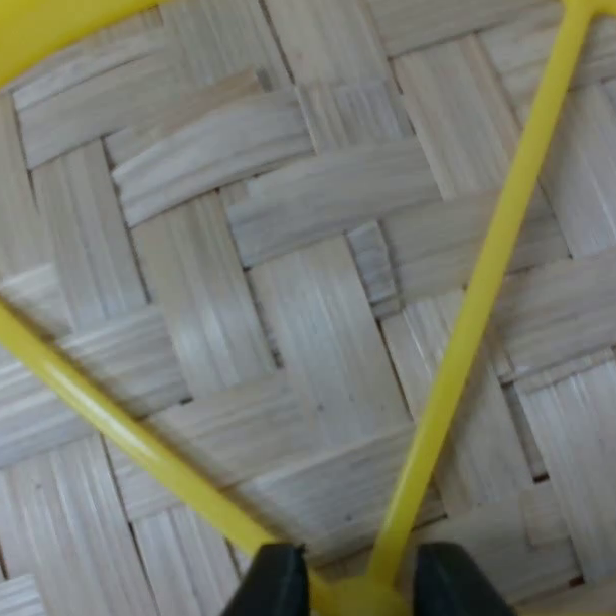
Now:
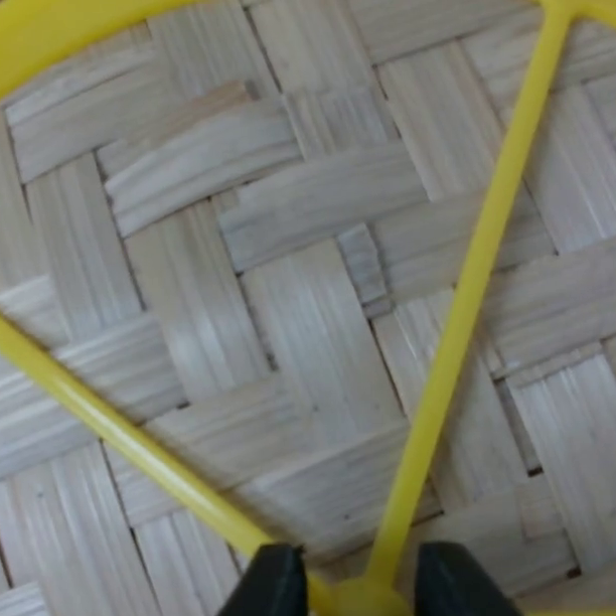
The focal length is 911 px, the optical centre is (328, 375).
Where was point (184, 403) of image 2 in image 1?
[187, 398]
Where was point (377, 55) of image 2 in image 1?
[393, 48]
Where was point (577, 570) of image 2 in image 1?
[580, 578]
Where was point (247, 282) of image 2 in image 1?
[254, 277]
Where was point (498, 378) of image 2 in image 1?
[507, 383]
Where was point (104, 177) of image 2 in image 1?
[111, 165]
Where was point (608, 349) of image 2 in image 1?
out of view
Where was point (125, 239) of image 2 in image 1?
[131, 229]
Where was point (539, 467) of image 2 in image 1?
[544, 474]
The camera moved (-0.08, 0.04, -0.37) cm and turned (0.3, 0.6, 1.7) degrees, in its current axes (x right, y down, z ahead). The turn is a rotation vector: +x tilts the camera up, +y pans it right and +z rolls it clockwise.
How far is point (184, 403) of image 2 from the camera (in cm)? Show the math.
In image 1: (187, 398)
Lens distortion: small
Without the rotation = (187, 398) rotated by (-0.3, -0.6, -1.7) degrees = (178, 407)
Disparity in x = 178 - 184 = -6 px, too small to triangulate
Depth ≈ 13.5 cm
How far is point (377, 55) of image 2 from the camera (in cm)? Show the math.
In image 1: (393, 48)
Lens distortion: small
Without the rotation = (393, 48) rotated by (-0.3, -0.6, -1.7) degrees = (374, 52)
Disparity in x = 374 - 377 = -3 px, too small to triangulate
Depth ≈ 13.9 cm
